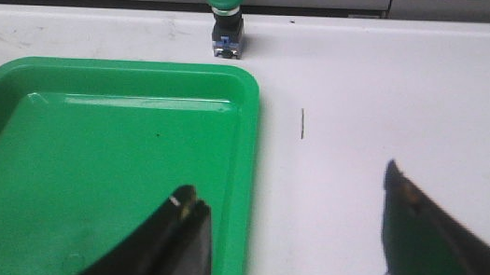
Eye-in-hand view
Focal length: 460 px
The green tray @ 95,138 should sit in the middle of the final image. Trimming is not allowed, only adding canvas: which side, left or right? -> Left
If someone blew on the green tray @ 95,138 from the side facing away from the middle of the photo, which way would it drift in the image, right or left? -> Right
